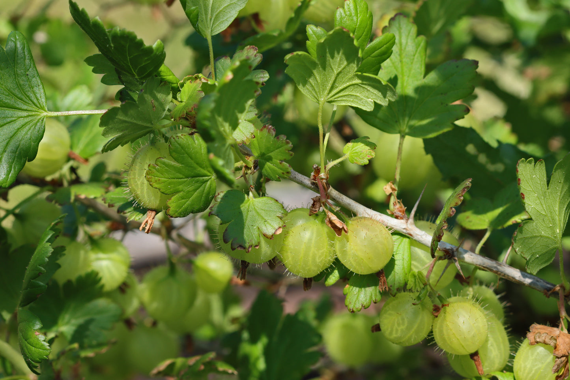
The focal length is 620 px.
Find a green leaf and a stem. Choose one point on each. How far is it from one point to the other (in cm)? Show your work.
Green leaf: at (420, 90), depth ~ 16.3 cm
Stem: at (426, 238), depth ~ 14.8 cm
Offset across the image ~ 3.8 cm
Depth offset = 16.3 - 14.8 = 1.5 cm
Total distance = sqrt(offset across the image**2 + depth offset**2) = sqrt(3.8**2 + 1.5**2) = 4.1 cm
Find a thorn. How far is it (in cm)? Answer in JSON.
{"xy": [415, 208], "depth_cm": 14.8}
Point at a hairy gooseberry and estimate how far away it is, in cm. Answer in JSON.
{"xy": [140, 178], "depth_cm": 13.9}
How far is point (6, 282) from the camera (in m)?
0.179
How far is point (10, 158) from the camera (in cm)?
14.8
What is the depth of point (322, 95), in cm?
14.6
